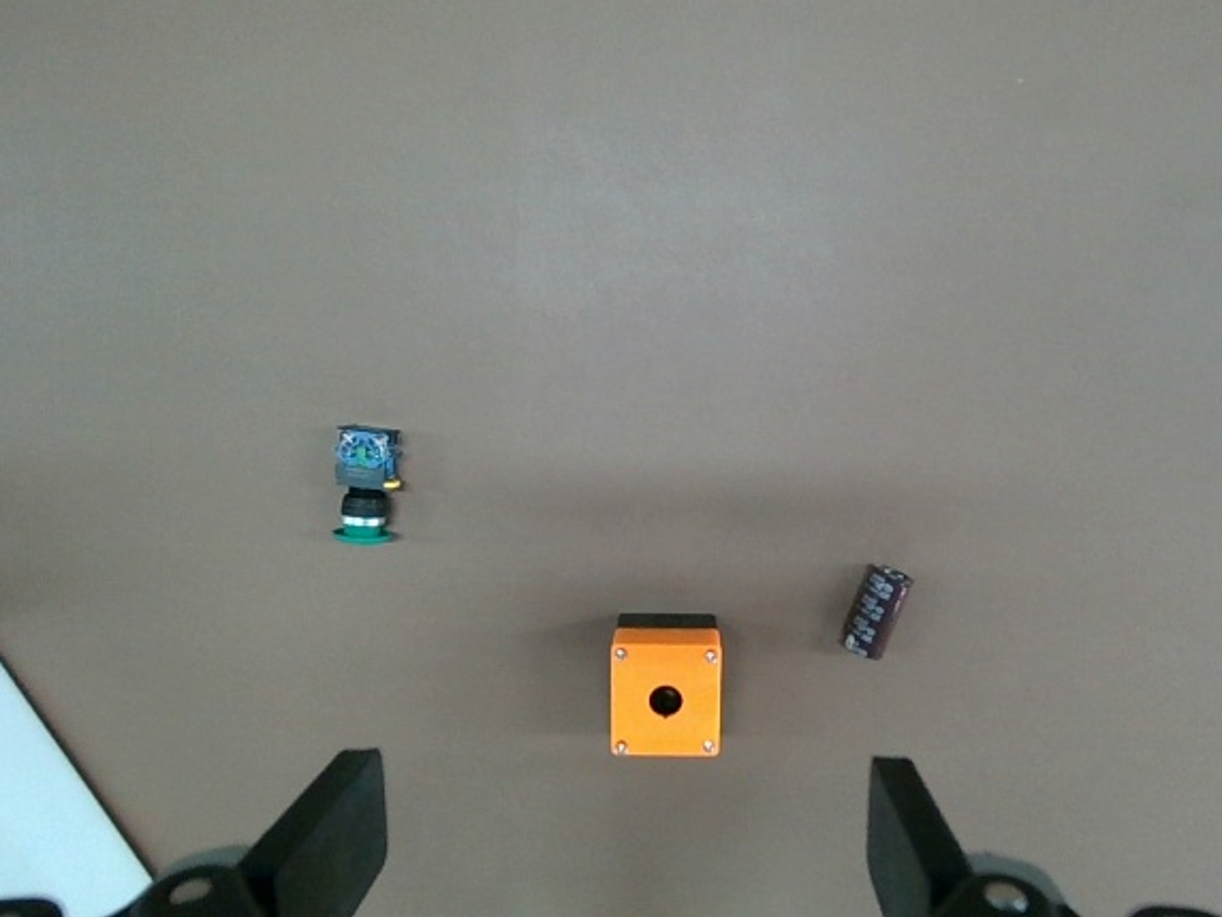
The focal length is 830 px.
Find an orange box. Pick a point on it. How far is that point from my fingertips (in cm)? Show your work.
Where the fingertips would meet: at (634, 776), depth ≈ 16.4 cm
Orange box: at (667, 655), depth ≈ 54.0 cm
Forward = object depth - fingertip depth = 54.0 - 16.4 = 37.6 cm
Right of the fingertips ≈ -0.3 cm
Down from the fingertips ≈ 5.7 cm
Total distance = √(forward² + right² + down²) = √(37.6² + (-0.3)² + 5.7²) = 38.0 cm
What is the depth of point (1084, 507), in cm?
58.7
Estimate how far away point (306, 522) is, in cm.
58.3
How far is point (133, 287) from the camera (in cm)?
55.4
